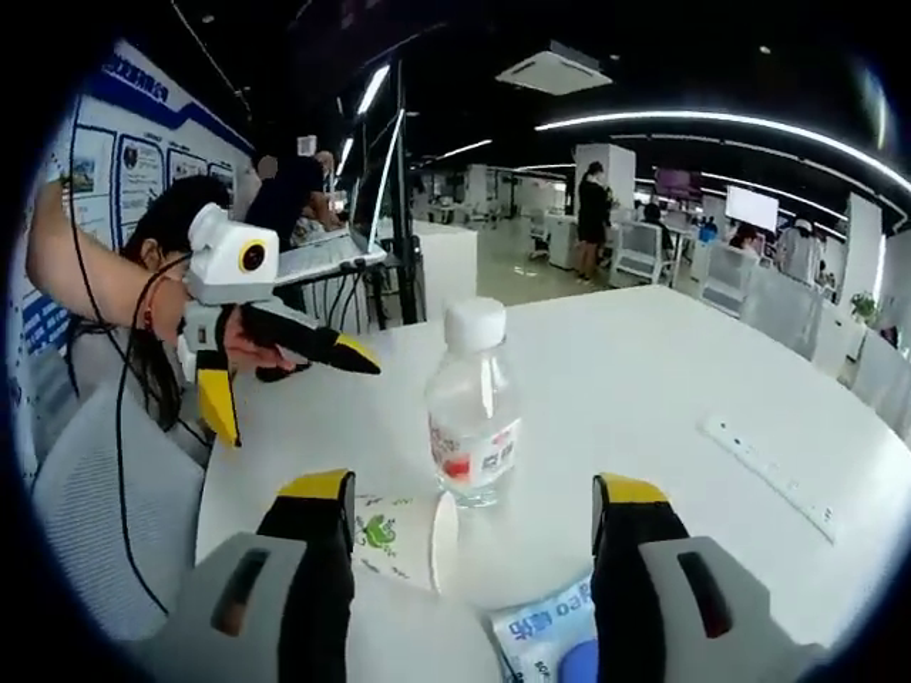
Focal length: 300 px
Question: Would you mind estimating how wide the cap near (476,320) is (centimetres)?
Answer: 3.0 centimetres

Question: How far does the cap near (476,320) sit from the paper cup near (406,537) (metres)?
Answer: 0.133 metres

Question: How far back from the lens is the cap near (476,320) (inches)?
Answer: 5.7 inches

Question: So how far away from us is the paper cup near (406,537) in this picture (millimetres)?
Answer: 150 millimetres

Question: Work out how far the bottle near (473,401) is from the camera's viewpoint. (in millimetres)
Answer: 160 millimetres

